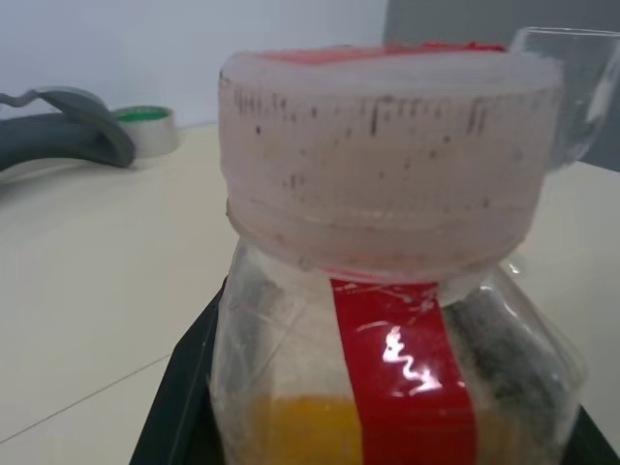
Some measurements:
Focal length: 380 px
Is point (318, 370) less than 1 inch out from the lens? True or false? False.
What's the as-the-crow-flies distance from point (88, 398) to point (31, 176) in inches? 11.8 inches.
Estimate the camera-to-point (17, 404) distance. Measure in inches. 7.4 inches.
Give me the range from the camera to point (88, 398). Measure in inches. 7.6 inches.
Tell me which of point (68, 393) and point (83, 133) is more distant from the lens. Point (83, 133).
